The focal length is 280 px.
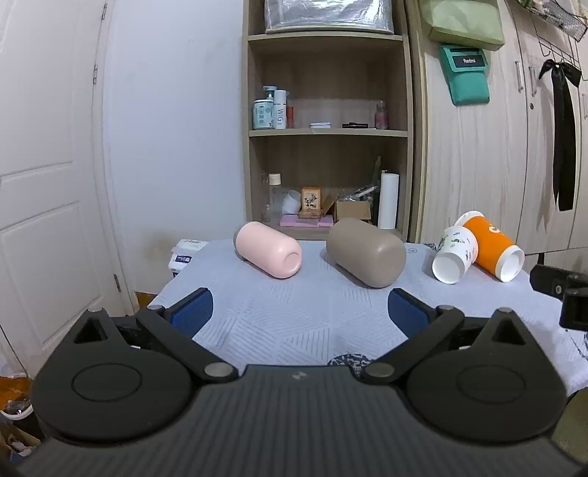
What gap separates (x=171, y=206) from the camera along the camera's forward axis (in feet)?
3.925

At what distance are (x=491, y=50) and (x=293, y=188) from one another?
85.0cm

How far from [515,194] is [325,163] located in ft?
2.269

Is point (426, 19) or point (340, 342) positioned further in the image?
point (426, 19)

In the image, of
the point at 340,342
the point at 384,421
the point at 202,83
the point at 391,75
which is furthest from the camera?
the point at 202,83

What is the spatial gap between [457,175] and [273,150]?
2.158 feet

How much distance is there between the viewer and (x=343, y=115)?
0.955m

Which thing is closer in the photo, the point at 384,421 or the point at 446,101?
the point at 384,421

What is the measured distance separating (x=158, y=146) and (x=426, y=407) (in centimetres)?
132.9

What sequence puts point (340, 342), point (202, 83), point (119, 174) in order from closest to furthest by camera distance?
point (340, 342), point (202, 83), point (119, 174)

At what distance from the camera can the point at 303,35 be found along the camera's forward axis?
0.641m

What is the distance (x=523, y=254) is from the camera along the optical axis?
12.56 inches

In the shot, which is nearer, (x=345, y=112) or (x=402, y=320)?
(x=402, y=320)

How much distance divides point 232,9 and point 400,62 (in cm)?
80.0

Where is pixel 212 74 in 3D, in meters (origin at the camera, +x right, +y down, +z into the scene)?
(-0.367, -0.656, 1.012)

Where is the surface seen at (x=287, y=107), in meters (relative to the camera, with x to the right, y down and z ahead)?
(-0.030, -0.364, 0.786)

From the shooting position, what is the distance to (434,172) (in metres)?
0.664

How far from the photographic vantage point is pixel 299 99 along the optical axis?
3.122 ft

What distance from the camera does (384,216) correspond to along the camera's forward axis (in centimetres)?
84.1

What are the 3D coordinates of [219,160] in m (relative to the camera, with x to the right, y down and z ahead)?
(-0.336, -0.282, 1.124)

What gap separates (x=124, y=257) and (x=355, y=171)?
4.072 feet

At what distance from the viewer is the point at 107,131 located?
3.523 feet

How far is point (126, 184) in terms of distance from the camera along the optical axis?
3.851 ft
